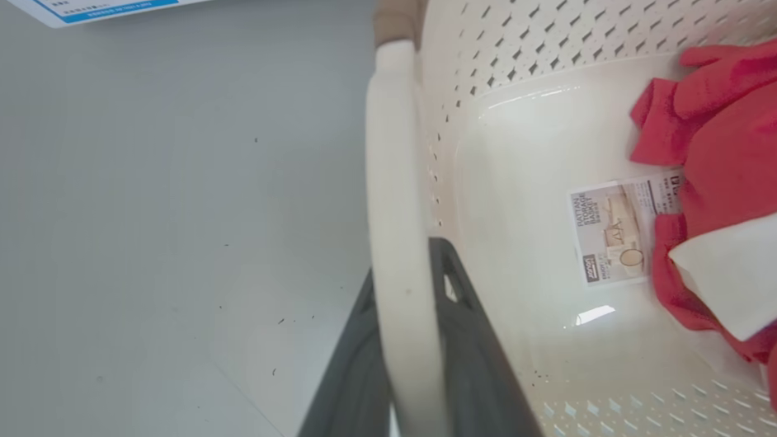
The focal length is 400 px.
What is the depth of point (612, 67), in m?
0.224
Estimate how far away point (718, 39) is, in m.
0.216
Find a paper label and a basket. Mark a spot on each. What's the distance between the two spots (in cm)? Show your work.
Paper label: at (618, 207), depth: about 22.5 cm
Basket: at (529, 27), depth: about 18.3 cm
Offset across the image: about 10.5 cm
Depth offset = 22.5 - 18.3 = 4.2 cm
Distance = sqrt(offset across the image^2 + depth offset^2) = sqrt(10.5^2 + 4.2^2) = 11.3 cm
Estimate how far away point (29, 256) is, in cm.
21.2
